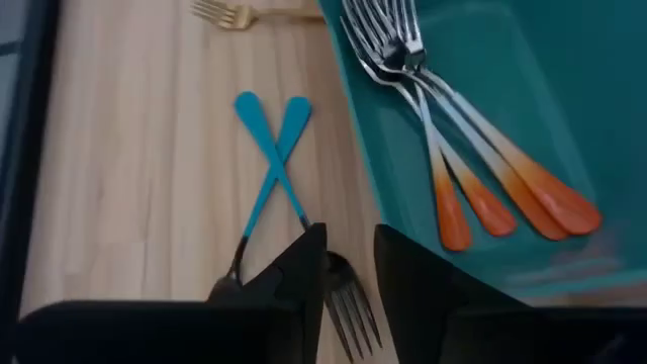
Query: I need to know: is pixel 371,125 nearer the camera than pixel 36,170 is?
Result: yes
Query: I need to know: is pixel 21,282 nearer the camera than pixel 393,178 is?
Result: no
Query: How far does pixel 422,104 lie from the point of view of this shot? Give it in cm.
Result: 21.3cm
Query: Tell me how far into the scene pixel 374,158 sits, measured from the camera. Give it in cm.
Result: 19.7cm
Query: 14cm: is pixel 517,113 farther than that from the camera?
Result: yes
